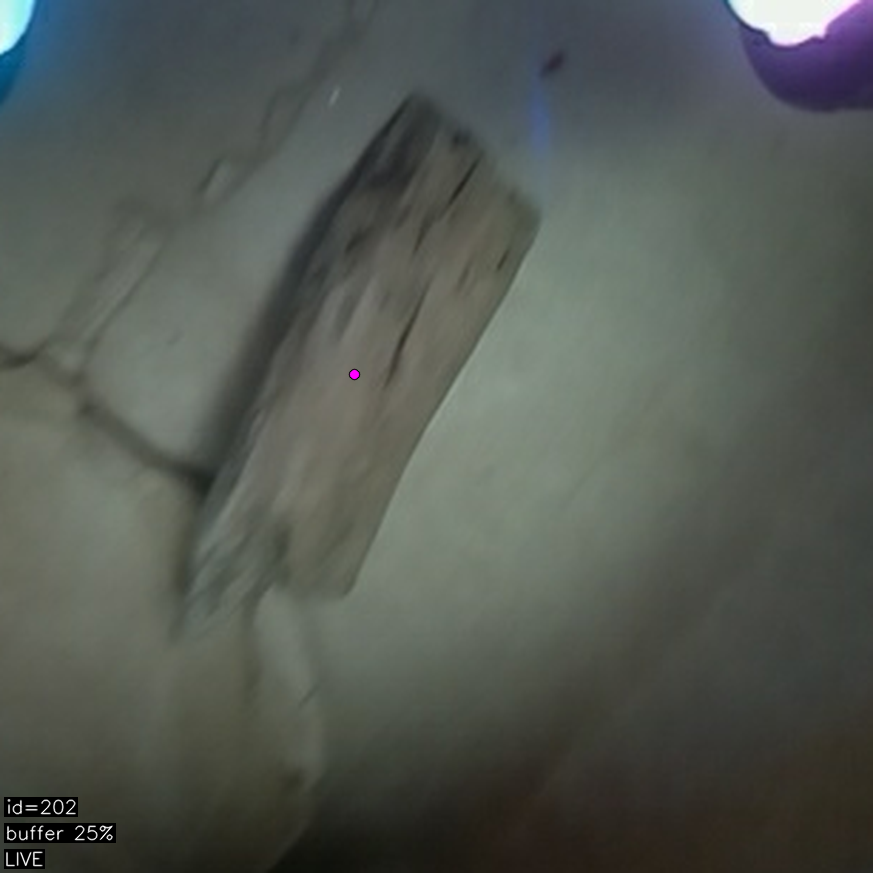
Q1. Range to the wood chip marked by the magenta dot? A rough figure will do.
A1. Maybe 11 cm.

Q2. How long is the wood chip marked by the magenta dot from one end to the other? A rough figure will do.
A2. Around 6 cm, longest side.

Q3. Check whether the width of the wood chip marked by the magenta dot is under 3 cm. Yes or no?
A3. yes

